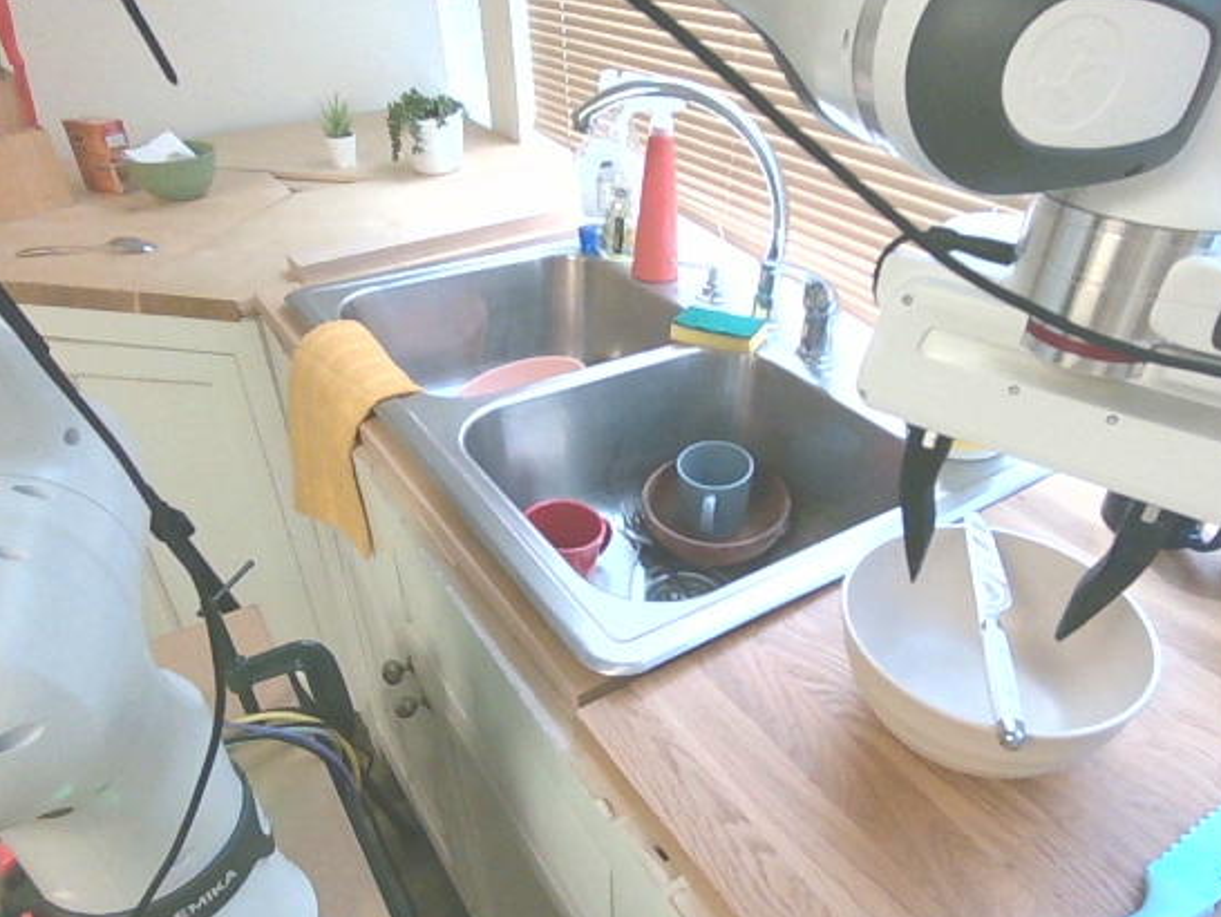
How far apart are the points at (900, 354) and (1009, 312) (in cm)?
5.6
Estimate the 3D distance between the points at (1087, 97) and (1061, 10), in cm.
3.0
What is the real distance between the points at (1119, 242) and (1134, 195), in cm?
1.8
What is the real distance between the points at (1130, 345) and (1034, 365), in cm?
4.3
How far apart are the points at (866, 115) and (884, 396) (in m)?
0.157
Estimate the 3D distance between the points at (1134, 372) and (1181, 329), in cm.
3.8
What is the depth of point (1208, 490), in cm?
39.0
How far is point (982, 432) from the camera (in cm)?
43.6
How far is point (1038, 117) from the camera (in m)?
0.287
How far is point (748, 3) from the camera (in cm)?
37.2
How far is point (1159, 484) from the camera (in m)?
0.401
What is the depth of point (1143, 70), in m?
0.281
